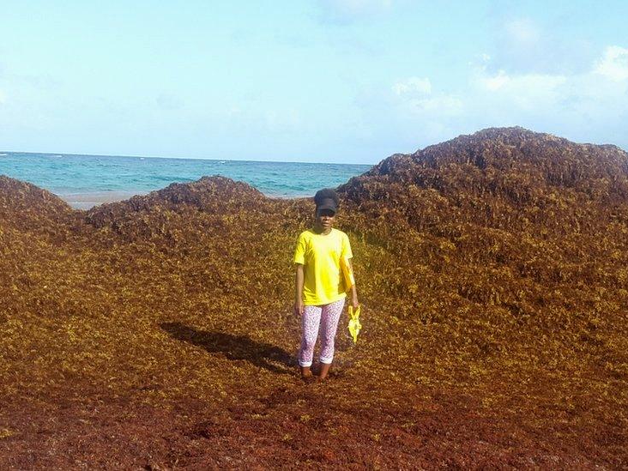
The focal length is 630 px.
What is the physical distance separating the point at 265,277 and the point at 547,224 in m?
4.51

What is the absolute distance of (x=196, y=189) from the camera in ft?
39.0

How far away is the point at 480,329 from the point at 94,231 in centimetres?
673

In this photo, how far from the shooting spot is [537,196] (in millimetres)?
10216

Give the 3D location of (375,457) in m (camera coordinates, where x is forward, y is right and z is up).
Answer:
(4.19, 0.41, -1.49)

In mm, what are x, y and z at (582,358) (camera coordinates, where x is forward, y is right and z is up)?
(6724, 2908, -1331)

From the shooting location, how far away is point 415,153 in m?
12.1

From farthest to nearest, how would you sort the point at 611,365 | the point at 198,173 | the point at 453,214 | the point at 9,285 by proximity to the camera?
the point at 198,173 → the point at 453,214 → the point at 9,285 → the point at 611,365

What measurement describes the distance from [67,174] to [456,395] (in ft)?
150

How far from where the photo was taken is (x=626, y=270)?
875cm

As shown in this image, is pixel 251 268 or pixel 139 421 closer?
pixel 139 421

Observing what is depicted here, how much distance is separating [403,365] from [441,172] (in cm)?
541

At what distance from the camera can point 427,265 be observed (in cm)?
903

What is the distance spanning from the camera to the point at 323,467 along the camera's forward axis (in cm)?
406

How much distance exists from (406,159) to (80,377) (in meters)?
7.81

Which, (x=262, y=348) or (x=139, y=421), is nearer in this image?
(x=139, y=421)

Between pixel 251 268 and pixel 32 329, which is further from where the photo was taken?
pixel 251 268

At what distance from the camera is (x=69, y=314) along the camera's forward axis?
7616mm

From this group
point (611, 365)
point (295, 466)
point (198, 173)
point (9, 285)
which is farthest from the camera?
point (198, 173)

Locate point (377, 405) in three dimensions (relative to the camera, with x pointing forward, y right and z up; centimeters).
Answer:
(531, 54, -144)

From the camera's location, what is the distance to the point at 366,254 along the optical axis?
939cm

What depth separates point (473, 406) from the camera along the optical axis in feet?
17.6

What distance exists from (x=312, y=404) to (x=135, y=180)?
39.1m
